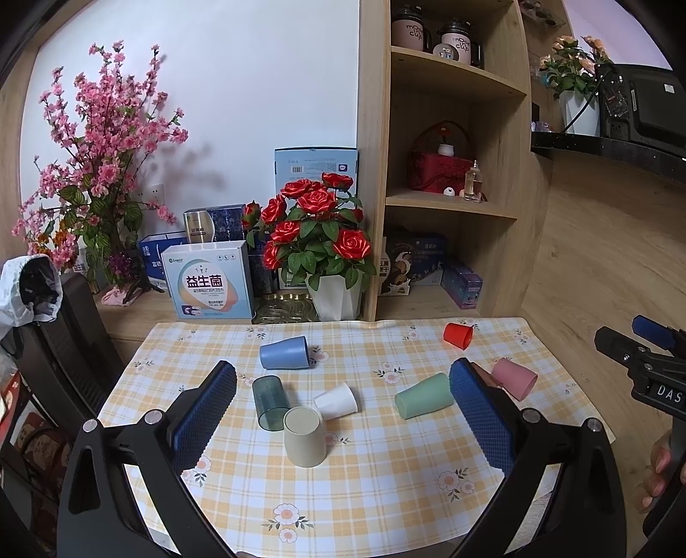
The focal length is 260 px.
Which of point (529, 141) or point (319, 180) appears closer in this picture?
point (529, 141)

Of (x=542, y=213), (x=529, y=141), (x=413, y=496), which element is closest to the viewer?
(x=413, y=496)

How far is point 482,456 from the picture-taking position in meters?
0.364

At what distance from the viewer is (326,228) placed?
0.541 meters

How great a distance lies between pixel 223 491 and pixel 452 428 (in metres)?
0.436

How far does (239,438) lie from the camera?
1.329 ft

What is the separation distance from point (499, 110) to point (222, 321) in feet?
3.694

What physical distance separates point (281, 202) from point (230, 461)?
548 millimetres

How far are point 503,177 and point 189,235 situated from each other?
1033 millimetres

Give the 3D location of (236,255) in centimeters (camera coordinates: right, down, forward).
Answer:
(-29.8, -8.4, 70.7)

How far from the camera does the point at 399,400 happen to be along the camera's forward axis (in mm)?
458

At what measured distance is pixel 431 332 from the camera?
2.354 feet

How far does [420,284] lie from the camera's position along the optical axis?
40.34 inches

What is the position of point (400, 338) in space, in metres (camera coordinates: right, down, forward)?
(0.160, 0.144, 0.697)

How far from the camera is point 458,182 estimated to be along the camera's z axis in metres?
0.749

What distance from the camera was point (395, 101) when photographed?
747mm

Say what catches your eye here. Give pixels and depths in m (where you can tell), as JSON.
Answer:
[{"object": "red cup", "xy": [458, 335], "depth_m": 0.640}, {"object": "green cup", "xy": [425, 395], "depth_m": 0.449}, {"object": "white cup", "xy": [335, 400], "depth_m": 0.448}, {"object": "pink blossom arrangement", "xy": [99, 172]}, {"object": "dark teal cup", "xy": [269, 401], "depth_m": 0.418}, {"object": "black chair", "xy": [64, 344]}]

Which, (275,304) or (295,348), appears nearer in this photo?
(295,348)
